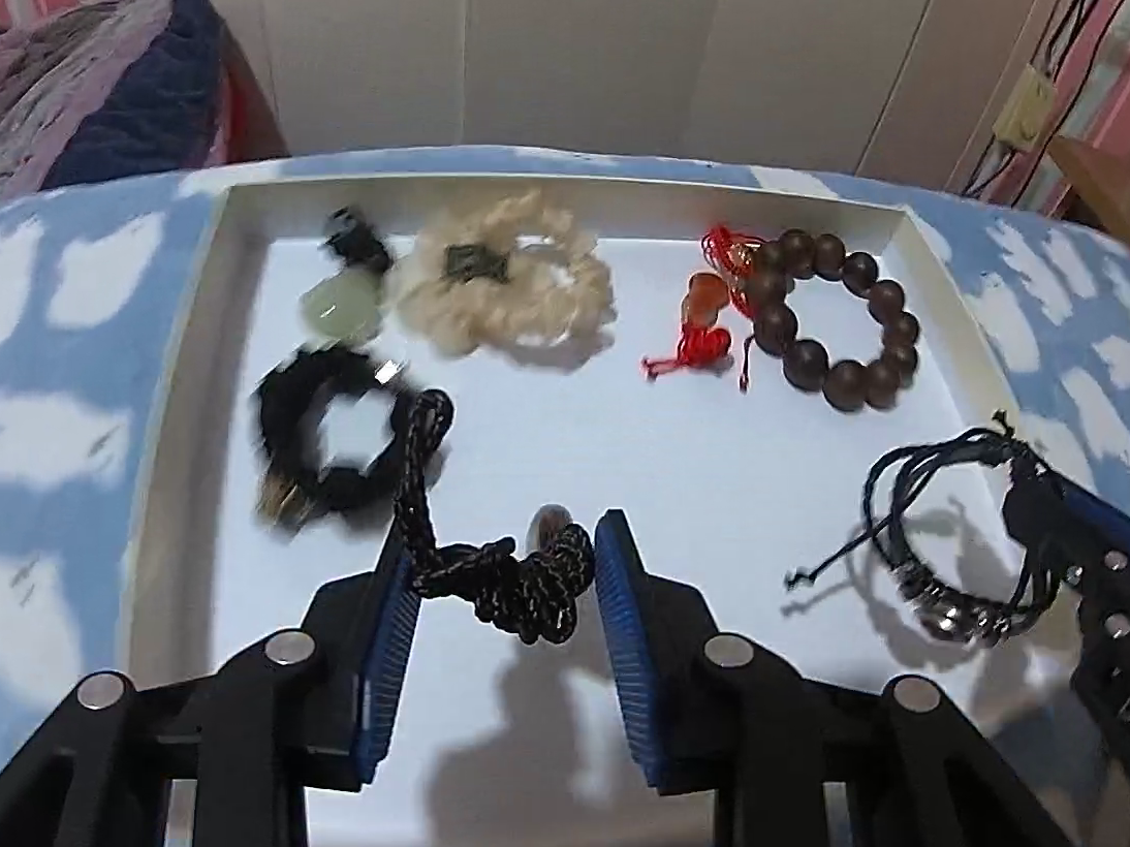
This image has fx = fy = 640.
> More than 8 in wide: is that true of the cream scrunchie at <544, 305>? (Y/N)
N
> Find which of the white tray and the cream scrunchie at <544, 305> lies farther from the camera.
the cream scrunchie
> Roughly how far is the black scrunchie at <338, 370> from the white tray at <509, 765> in the actual scene in inches?
about 5.5 in
